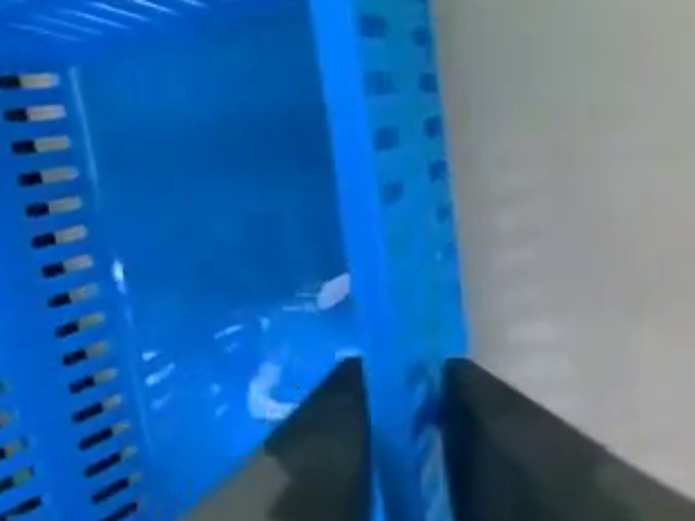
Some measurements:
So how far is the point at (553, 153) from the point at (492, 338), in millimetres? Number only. 39
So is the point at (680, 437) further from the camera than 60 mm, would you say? Yep
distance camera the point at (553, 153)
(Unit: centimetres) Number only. 13.0
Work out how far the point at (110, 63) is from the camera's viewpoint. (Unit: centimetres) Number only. 17.6
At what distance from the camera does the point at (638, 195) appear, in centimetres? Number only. 12.5
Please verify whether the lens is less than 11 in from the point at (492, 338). Yep
